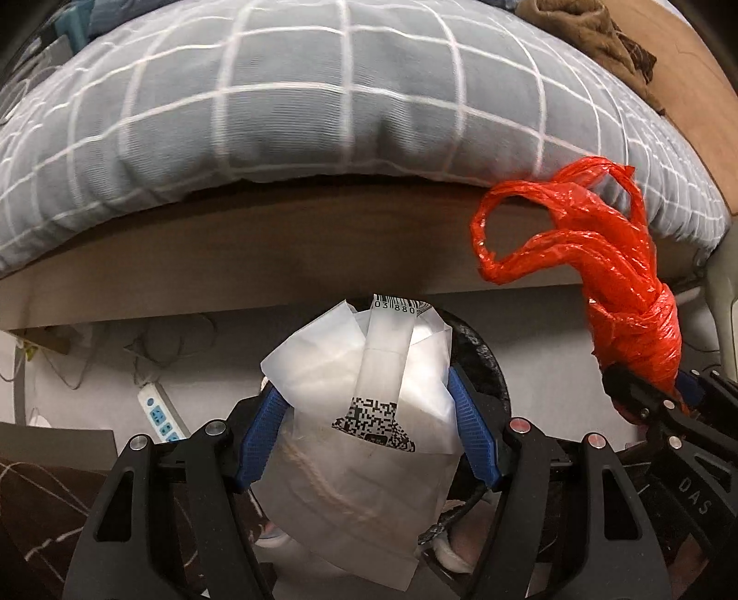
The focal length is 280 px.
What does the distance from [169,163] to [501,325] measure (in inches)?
25.73

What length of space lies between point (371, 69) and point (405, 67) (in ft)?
0.047

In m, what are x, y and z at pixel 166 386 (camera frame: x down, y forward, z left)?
(0.175, 0.473, 0.425)

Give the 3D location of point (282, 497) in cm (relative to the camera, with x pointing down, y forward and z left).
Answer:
(6.7, 7.9, 2.9)

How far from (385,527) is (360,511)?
13 mm

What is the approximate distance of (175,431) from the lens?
0.425m

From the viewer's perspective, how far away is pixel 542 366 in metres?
0.573

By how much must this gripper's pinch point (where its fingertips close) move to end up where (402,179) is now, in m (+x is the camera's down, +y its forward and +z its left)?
(-0.107, 0.021, -0.021)

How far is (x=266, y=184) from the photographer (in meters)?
0.144

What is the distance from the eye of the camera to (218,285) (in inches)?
9.16

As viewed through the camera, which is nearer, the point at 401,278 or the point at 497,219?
the point at 497,219

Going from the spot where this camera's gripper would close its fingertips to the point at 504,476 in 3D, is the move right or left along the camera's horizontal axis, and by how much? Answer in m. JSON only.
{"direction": "right", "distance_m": 0.036}

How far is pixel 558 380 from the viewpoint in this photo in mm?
566

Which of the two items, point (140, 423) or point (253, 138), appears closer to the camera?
point (253, 138)

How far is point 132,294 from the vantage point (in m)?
0.217

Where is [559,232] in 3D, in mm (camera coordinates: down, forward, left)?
(-33, 107, -90)

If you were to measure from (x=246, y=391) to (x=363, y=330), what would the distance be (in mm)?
483

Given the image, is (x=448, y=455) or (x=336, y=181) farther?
(x=336, y=181)

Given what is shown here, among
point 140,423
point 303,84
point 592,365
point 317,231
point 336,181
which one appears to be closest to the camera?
point 303,84

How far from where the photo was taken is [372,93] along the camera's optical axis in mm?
88

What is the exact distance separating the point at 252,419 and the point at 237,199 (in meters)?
0.125

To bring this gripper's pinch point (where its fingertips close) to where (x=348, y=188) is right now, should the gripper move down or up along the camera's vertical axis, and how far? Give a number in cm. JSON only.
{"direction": "up", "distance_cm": 10.1}

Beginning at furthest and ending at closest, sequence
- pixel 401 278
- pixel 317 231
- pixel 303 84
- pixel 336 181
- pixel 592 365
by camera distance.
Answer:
pixel 592 365
pixel 401 278
pixel 317 231
pixel 336 181
pixel 303 84

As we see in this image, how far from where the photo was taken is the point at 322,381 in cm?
9.1

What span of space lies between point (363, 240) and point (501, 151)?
0.119 meters

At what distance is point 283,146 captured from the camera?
93 millimetres

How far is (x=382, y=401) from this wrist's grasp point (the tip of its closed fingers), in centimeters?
4.7
